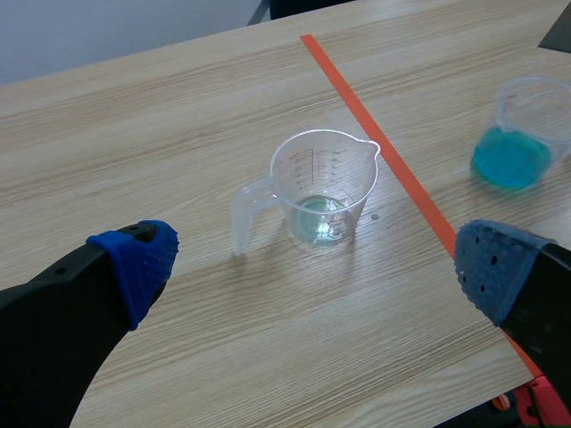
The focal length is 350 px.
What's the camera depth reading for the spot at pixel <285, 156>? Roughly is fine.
Maybe 0.33 m.
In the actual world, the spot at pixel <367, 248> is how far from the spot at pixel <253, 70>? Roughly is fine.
It's about 0.32 m.
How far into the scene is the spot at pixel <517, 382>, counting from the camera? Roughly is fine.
Roughly 0.29 m.
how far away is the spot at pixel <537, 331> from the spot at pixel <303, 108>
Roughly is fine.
Close to 0.43 m.
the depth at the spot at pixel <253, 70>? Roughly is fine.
That's 0.51 m.
